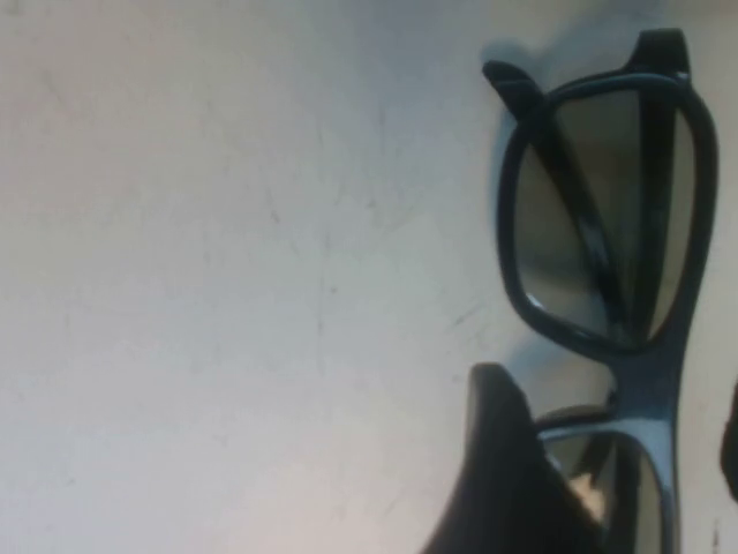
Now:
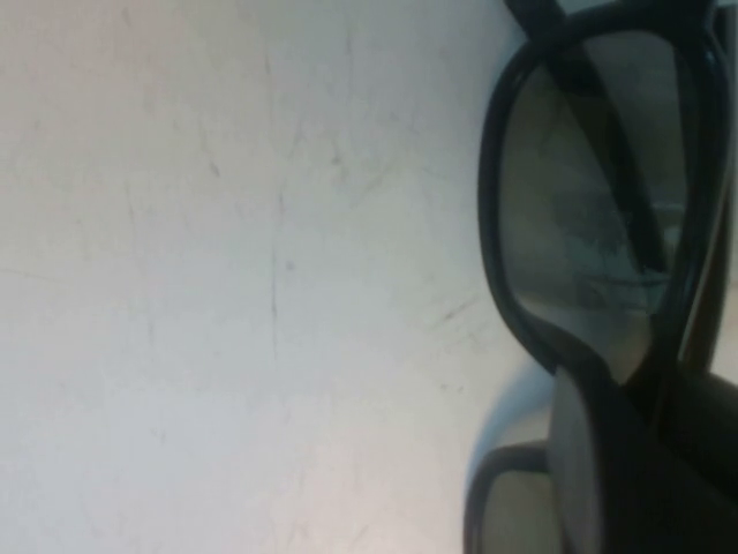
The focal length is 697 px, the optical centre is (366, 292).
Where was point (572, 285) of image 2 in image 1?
[549, 292]
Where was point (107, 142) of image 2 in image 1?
[190, 201]
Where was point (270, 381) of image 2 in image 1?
[320, 383]
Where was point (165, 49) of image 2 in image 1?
[238, 128]
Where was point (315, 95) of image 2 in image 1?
[354, 159]
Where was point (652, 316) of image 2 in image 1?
[608, 312]
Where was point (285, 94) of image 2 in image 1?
[331, 159]
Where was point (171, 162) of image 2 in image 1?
[241, 214]
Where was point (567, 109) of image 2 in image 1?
[539, 162]
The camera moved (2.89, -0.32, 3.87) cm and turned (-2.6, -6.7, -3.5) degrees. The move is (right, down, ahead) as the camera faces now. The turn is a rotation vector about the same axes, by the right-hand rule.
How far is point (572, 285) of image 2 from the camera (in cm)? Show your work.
Same point in image 1: (549, 292)
Lens distortion: small
Without the rotation = (549, 292) rotated by (2.6, 6.7, 3.5) degrees = (640, 274)
Shift in x = 640 - 572 = 68 px
Pixels from centre = 640 - 366 = 274 px
Depth = (focal length * move right - pixels from centre * move ahead) / shift = (697 * 2.89 - 274 * 3.87) / 68 = (2014.33 - 1060.38) / 68 = 953.95 / 68 = 14.0 cm
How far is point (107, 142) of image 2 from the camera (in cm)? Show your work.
Same point in image 1: (190, 201)
Lens distortion: small
Without the rotation = (190, 201) rotated by (2.6, 6.7, 3.5) degrees = (280, 163)
Shift in x = 280 - 107 = 173 px
Pixels from centre = 280 - 366 = -86 px
Depth = (focal length * move right - pixels from centre * move ahead) / shift = (697 * 2.89 - (-86) * 3.87) / 173 = (2014.33 - (-332.82)) / 173 = 2347.15 / 173 = 13.6 cm
